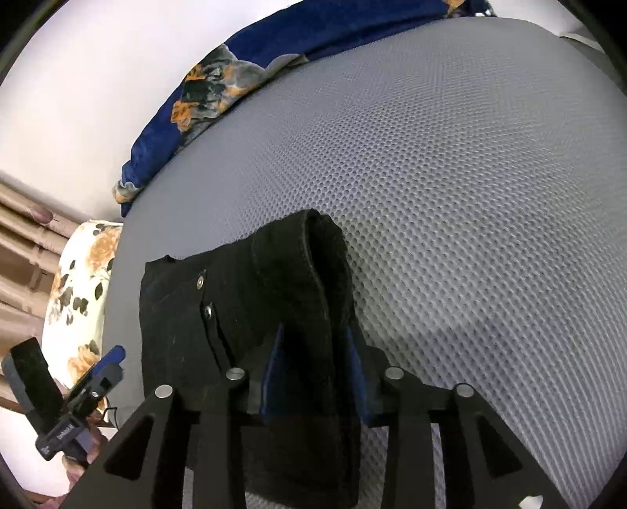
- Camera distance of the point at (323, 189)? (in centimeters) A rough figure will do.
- around 20 cm
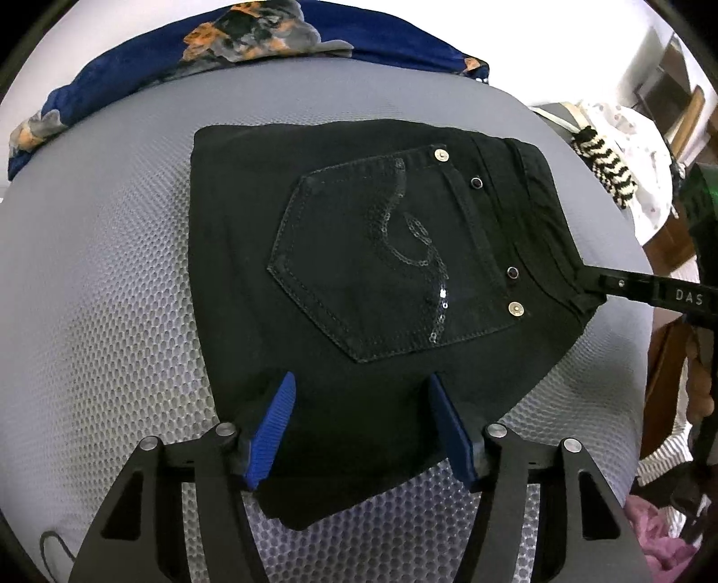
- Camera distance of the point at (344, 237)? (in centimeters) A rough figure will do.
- around 14 cm
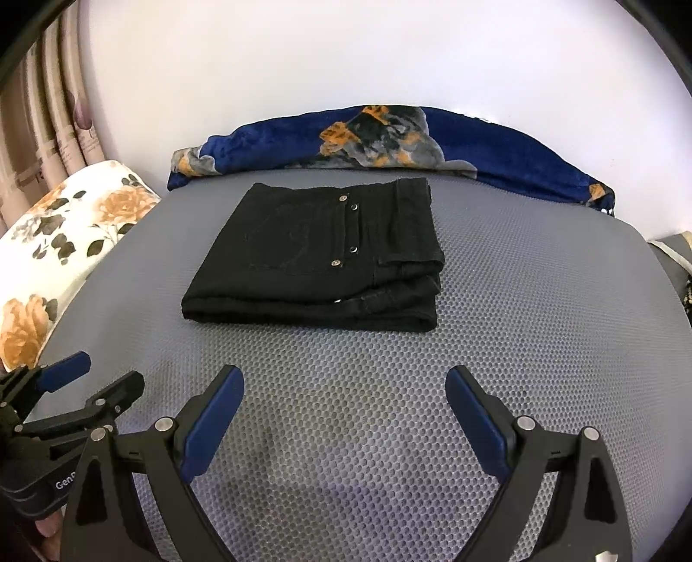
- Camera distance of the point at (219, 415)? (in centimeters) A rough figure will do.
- around 8 cm
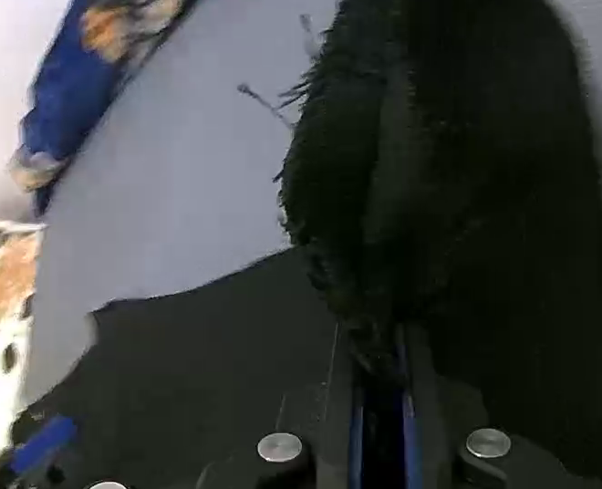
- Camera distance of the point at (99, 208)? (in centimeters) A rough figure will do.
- around 63 cm
